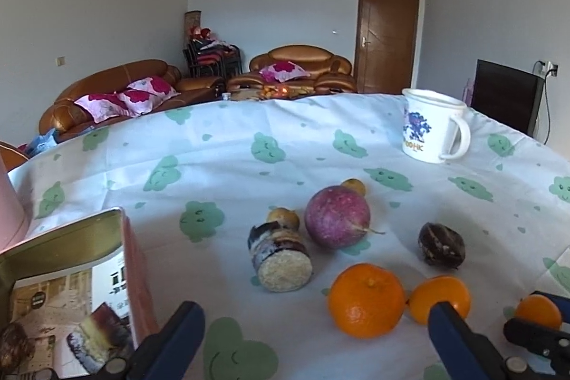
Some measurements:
I'm wondering whether the fruit at [366, 306] is less wide than 6 cm.
Yes
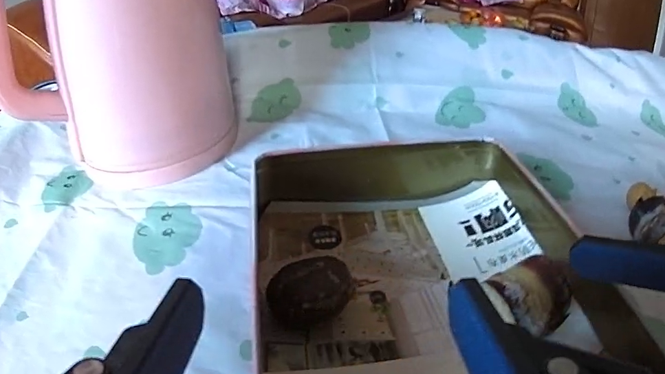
I'm wondering whether the dark round fruit at [311, 291] is less wide than 2 cm.
No
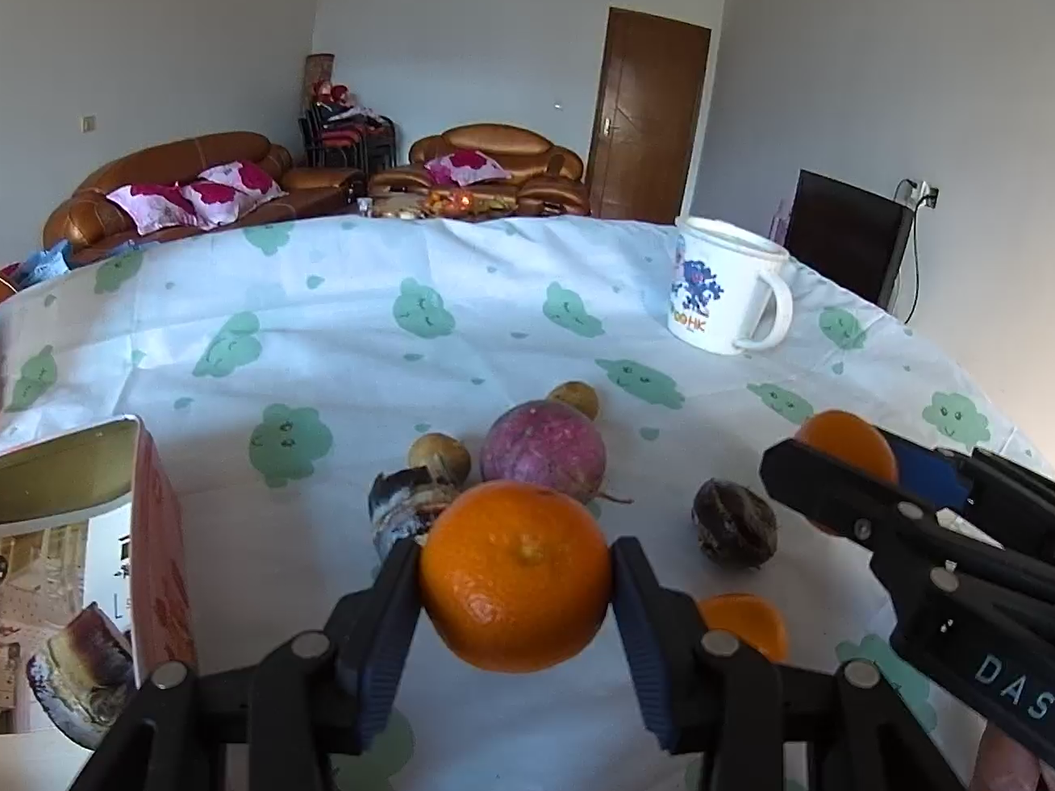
I'm wondering whether the mandarin at [514, 575] is less wide than 1.8 cm.
No
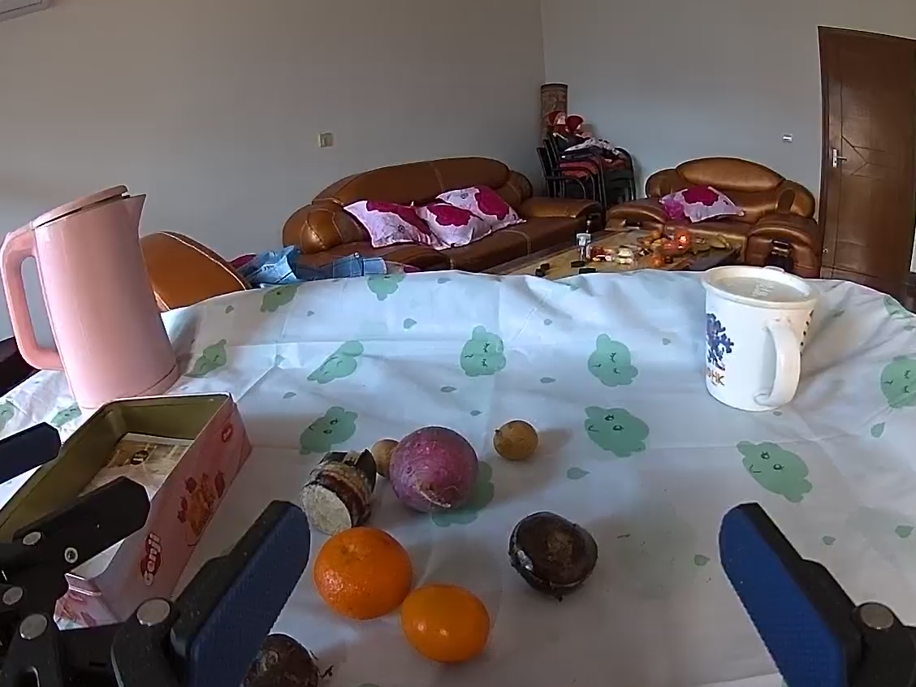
I'm wondering whether the purple round fruit at [431, 466] is less wide than 12 cm.
Yes
